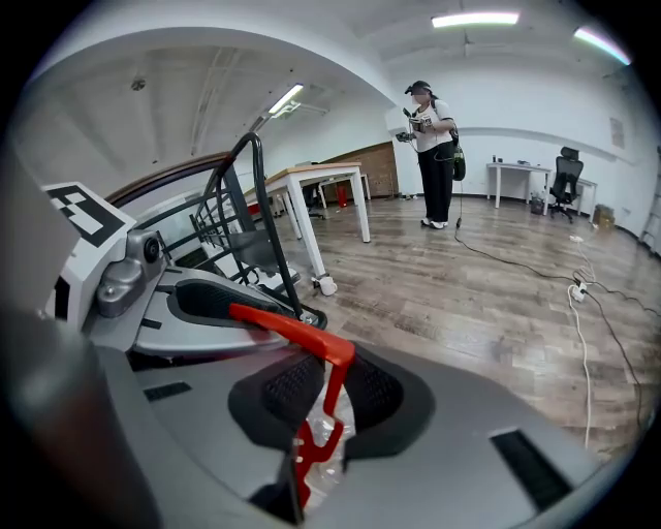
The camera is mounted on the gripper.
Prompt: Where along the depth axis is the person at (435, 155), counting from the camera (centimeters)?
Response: 116.5 centimeters.

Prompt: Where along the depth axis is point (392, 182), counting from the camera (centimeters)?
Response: 365.4 centimeters.

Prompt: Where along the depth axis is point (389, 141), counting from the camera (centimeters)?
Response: 306.4 centimeters.

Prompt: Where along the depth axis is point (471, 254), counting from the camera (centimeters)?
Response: 95.7 centimeters.

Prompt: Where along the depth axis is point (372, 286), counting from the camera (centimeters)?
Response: 93.8 centimeters.

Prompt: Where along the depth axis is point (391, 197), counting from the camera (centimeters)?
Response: 393.1 centimeters.

